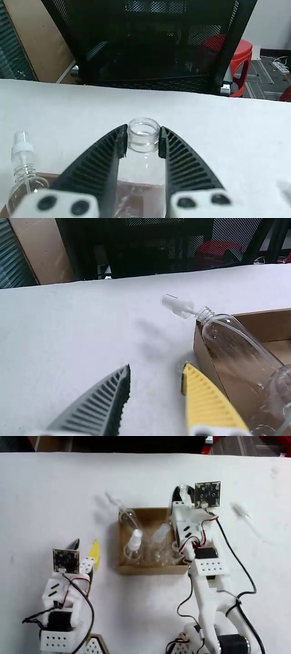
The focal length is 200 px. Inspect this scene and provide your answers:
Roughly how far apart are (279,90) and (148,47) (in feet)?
5.432

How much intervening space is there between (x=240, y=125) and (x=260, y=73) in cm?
190.4

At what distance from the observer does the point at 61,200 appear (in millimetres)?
74

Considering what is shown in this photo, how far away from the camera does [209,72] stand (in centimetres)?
60.7

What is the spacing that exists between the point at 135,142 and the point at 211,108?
0.313m

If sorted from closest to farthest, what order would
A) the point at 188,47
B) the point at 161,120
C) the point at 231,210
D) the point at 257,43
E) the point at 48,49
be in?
1. the point at 231,210
2. the point at 161,120
3. the point at 188,47
4. the point at 48,49
5. the point at 257,43

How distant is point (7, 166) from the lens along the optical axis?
31.2cm

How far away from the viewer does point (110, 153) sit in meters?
0.109

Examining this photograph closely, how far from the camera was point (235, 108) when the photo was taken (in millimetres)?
419

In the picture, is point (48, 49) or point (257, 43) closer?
point (48, 49)

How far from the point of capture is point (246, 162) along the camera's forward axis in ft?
1.038

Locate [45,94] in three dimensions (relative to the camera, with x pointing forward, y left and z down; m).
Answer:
(0.463, 0.233, -0.032)

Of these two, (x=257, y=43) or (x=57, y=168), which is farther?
(x=257, y=43)

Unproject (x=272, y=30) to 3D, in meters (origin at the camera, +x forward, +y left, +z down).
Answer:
(2.027, -1.216, -0.780)

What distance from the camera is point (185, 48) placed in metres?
0.563

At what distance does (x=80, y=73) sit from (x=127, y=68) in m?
0.180

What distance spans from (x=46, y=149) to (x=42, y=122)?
76 millimetres

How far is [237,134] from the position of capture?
1.194ft

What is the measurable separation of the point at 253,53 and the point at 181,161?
8.029 ft

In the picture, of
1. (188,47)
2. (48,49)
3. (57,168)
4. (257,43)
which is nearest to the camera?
(57,168)

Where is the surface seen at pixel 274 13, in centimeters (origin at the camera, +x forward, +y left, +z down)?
(193.2, -118.4, -90.4)

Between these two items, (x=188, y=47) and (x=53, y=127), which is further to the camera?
(x=188, y=47)

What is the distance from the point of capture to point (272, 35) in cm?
206.2
